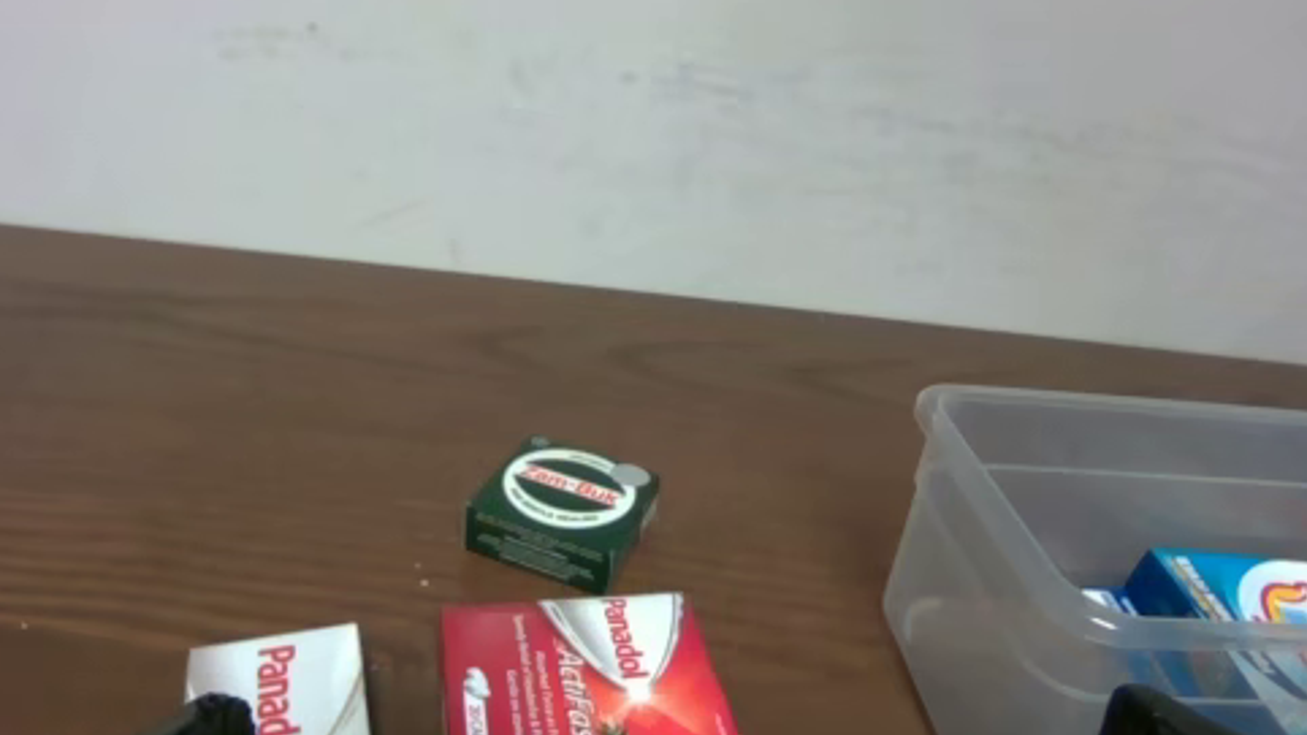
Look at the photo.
Measure the width of the green box from the image. Tell me briefly. -> Edge to edge, the green box spans 68 millimeters.
